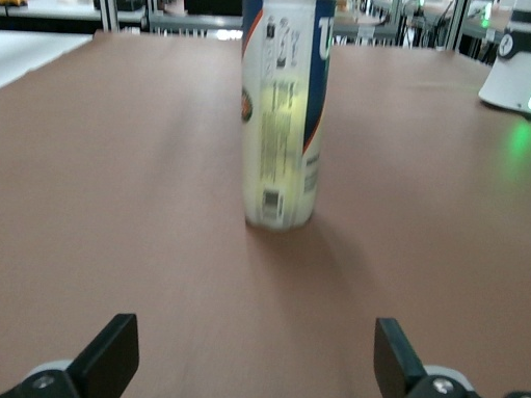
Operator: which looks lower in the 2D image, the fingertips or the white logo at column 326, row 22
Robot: the fingertips
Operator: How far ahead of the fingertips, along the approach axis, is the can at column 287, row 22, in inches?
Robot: 5.9
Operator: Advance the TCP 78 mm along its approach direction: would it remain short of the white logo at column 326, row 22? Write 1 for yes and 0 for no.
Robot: 1
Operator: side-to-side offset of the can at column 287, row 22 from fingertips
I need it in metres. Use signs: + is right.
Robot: +0.013
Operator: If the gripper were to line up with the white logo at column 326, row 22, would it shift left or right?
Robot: right
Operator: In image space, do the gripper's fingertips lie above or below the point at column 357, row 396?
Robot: above
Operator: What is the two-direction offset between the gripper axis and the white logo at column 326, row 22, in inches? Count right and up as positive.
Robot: [+1.7, +6.9]
